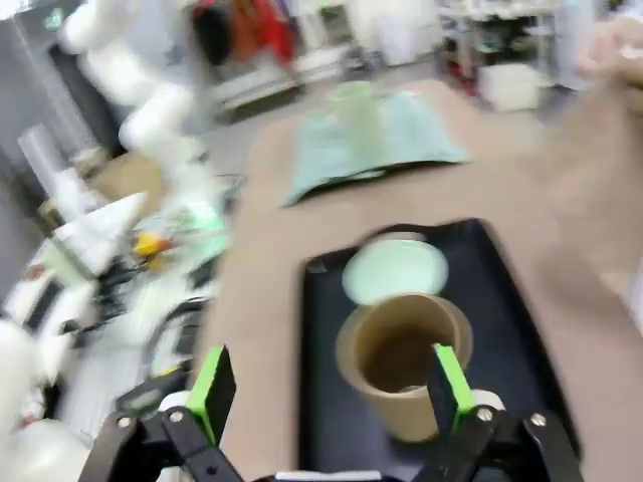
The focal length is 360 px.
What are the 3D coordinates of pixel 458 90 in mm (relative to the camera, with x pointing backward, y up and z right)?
(-2845, 1397, 1167)

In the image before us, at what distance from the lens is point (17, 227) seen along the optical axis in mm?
2141

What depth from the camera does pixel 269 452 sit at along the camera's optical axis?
0.371 metres

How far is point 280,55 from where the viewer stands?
3.711 meters

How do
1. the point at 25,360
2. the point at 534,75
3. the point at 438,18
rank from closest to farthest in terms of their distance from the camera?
the point at 25,360 → the point at 534,75 → the point at 438,18

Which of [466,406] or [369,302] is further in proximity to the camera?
[369,302]

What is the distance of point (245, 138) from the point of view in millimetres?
3375

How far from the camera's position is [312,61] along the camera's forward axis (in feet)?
13.033

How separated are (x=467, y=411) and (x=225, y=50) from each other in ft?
14.266

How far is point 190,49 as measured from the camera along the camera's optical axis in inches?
133.34

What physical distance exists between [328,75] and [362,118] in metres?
3.975

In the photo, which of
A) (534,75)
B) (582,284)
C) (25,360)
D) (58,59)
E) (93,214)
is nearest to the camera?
(25,360)

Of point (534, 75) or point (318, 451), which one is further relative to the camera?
point (534, 75)

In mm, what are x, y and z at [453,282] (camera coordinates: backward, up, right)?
(-467, -44, 171)

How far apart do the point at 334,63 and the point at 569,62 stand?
2.716 metres

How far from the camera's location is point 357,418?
14.71 inches

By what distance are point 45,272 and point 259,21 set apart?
11.559 feet

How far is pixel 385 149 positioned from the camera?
755 mm

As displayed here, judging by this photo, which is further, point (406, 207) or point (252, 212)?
point (252, 212)

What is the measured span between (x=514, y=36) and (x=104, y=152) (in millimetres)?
5304

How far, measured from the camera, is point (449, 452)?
7.7cm

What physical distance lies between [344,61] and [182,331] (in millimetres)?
3818

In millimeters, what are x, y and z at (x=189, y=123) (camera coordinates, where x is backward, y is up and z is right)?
(-3839, 1468, -1579)
